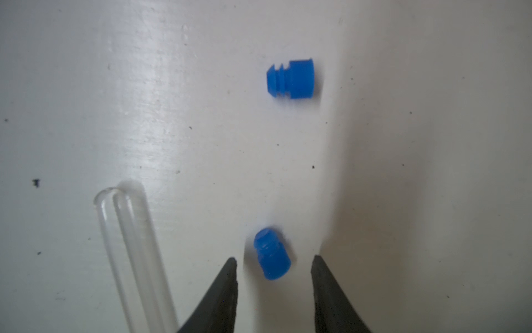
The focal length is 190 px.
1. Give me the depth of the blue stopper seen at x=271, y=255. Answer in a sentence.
In camera coordinates, the blue stopper seen at x=271, y=255 has a depth of 10.1 cm.
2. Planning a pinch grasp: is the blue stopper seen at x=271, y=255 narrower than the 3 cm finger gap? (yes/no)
Yes.
